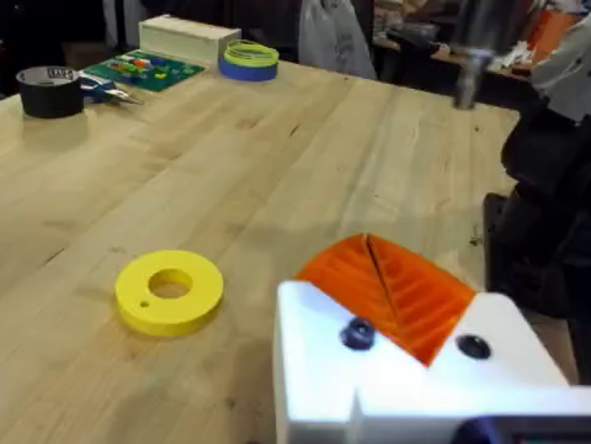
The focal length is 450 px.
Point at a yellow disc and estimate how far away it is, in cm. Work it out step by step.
Pixel: (160, 316)
Edge pixels: (116, 293), (222, 293)
Size in the image = 222 - 116 = 106 px
True size ≈ 8.5 cm
Distance = focal length * true size / size in the image = 450 * 8.5 / 106 = 36.1 cm
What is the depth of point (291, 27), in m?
1.614
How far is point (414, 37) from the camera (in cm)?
160.6
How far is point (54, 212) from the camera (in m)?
0.466
